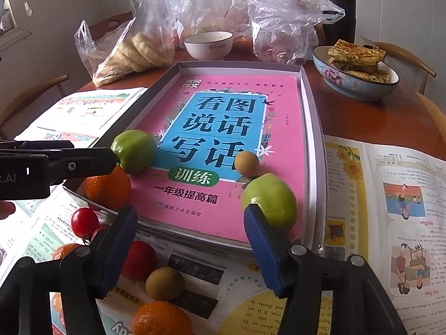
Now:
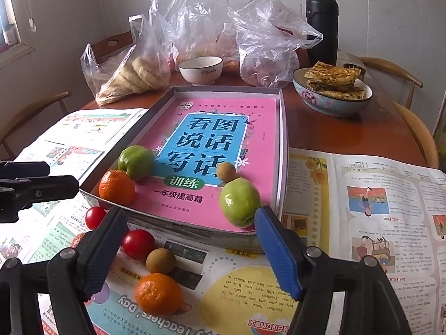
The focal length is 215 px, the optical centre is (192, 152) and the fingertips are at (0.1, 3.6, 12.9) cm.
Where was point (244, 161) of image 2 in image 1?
[267, 149]
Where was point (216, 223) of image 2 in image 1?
[236, 231]
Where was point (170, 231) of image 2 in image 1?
[176, 242]
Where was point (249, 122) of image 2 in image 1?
[268, 102]
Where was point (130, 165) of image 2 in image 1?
[125, 155]
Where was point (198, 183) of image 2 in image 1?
[211, 177]
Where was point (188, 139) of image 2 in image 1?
[197, 122]
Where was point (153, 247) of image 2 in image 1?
[154, 264]
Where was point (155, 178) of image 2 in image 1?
[156, 171]
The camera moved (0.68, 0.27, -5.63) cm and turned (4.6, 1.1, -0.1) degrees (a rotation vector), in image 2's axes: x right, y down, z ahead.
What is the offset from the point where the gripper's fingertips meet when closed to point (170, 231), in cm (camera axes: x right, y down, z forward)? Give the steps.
In image 1: (176, 242)
Lens distortion: small
With the camera's turn undone = (176, 242) rotated by (-4.6, -1.1, 0.1) degrees = (171, 263)
Parallax in y = 263 - 231 = 32 px
Pixels from centre = 263 - 152 = 111 px
Depth = (focal length * move down - pixels from centre * move ahead) / parallax = (215 * 0.27 - 111 * (-5.63)) / 32 = (58.05 - (-624.93)) / 32 = 682.98 / 32 = 21.3 cm
Right of the camera ≈ -2.3 cm
Down from the camera ≈ 8.3 cm
From the fingertips = (right, down, depth) - fingertips = (-2.3, 8.3, 21.3) - (0.1, 3.6, 12.9) = (-2.4, 4.7, 8.4) cm
Would the fingertips close on that exact spot? no
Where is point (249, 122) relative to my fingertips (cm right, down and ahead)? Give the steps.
In image 1: (268, 102)
Lens distortion: too large to triangulate
Depth ≈ 34.6 cm
Right of the camera ≈ 9.6 cm
Down from the camera ≈ -5.0 cm
From the fingertips = (right, down, depth) - fingertips = (9.6, -5.0, 34.6) - (0.1, 3.6, 12.9) = (9.5, -8.6, 21.7) cm
Would the fingertips close on that exact spot? no
